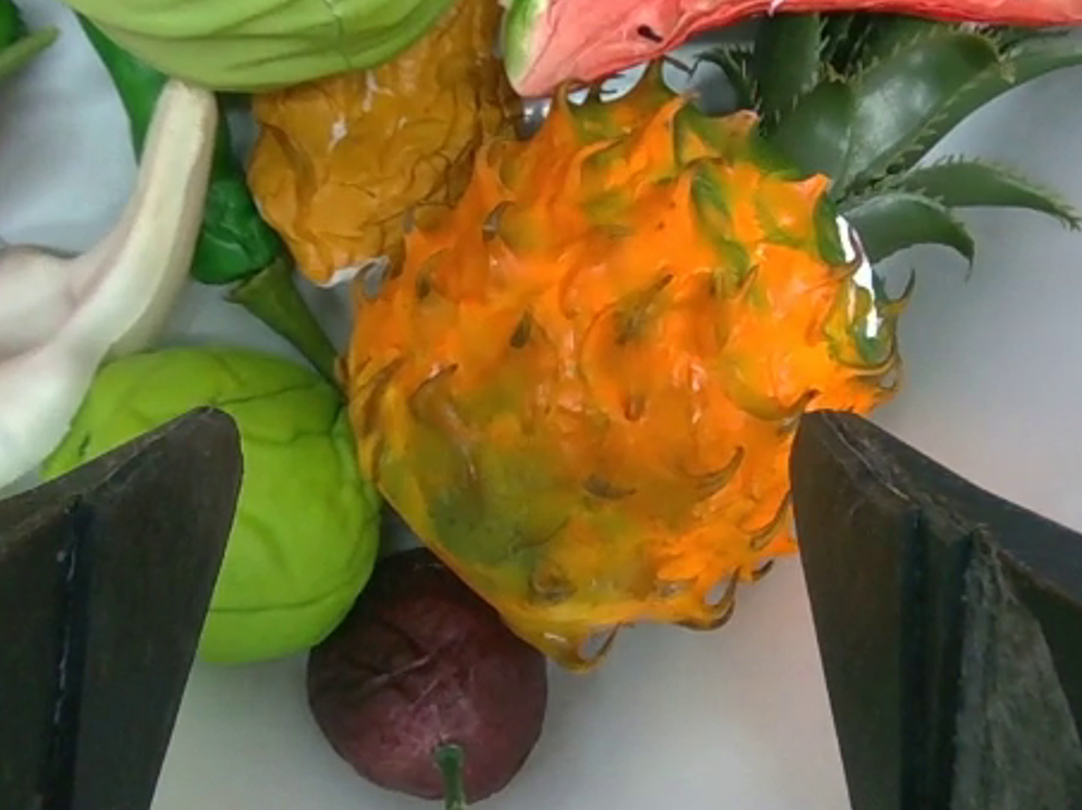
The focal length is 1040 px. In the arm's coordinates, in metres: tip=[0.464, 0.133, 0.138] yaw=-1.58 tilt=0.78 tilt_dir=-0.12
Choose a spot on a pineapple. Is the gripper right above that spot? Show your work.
Pineapple: pixel (615, 321)
Spot straight below the gripper: (500, 397)
Offset right in the picture ≈ 0.019 m
Offset up in the picture ≈ 0.013 m
Picture right, in the arm's axes = (cos(yaw), sin(yaw)) = (cos(-1.58), sin(-1.58)) = (-0.009, -1.000)
Picture up, in the arm's axes = (-sin(yaw), cos(yaw)) = (1.000, -0.009)
Move = offset right · picture right + offset up · picture up = 0.019 · (-0.009, -1.000) + 0.013 · (1.000, -0.009) = (0.013, -0.019) m
New position = tip + move = (0.464, 0.133) + (0.013, -0.019) = (0.477, 0.114) m
Length of the move = √(0.013² + (-0.019)²) = 0.023 m
Lined up (within 0.02 m)? 0.023 ≥ 0.02, so no
